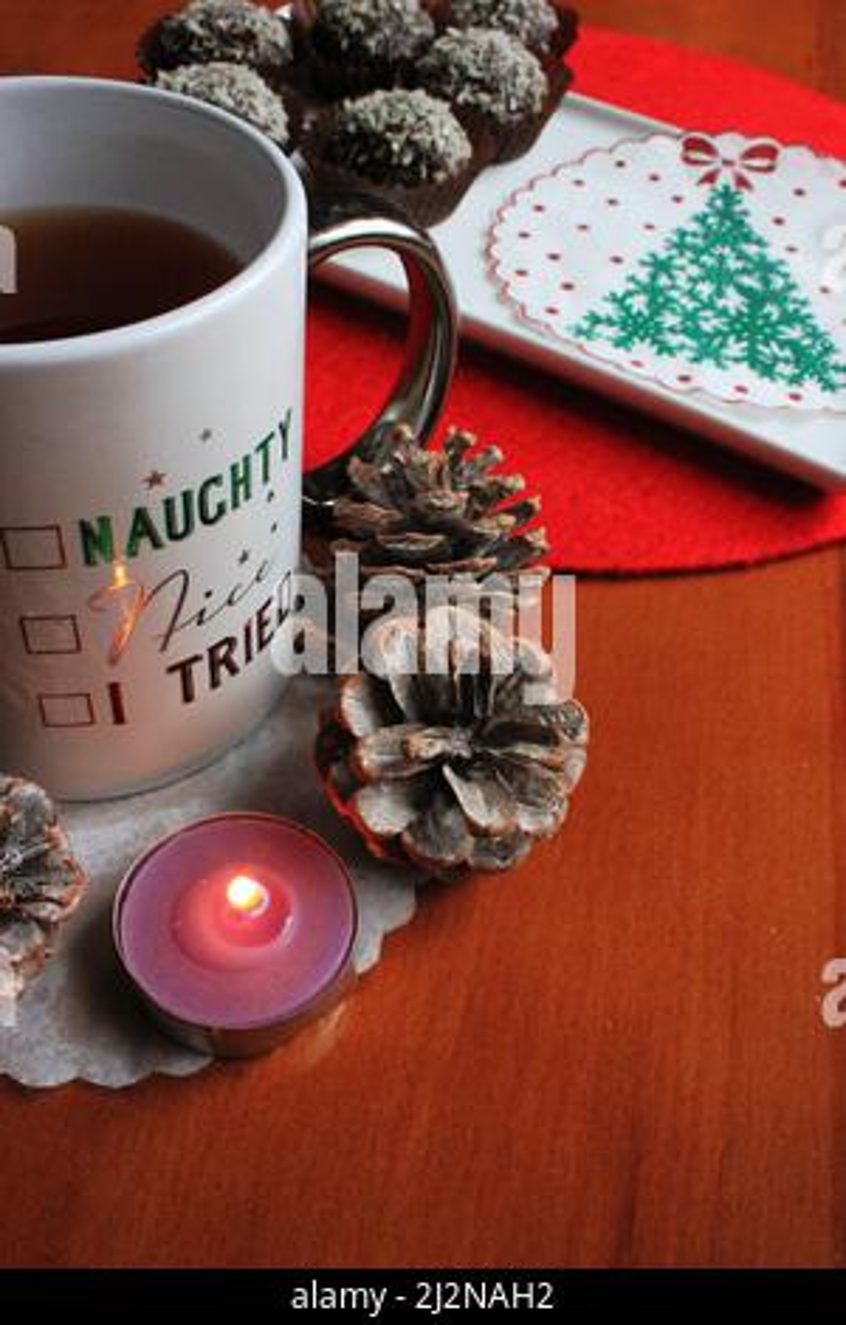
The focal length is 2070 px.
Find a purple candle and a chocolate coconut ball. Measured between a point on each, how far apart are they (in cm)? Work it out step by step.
Purple candle: at (238, 931), depth ≈ 31.9 cm
Chocolate coconut ball: at (399, 139), depth ≈ 45.6 cm
Difference across the image ≈ 15.8 cm
Depth difference = 45.6 - 31.9 = 13.7 cm
Total distance = √(difference across the image² + depth difference²) = √(15.8² + 13.7²) = 20.9 cm
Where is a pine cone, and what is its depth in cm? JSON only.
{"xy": [452, 745], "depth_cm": 32.4}
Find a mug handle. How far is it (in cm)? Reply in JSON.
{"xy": [421, 328], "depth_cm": 37.1}
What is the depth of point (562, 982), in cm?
33.1
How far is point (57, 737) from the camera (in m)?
0.33
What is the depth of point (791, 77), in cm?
56.1
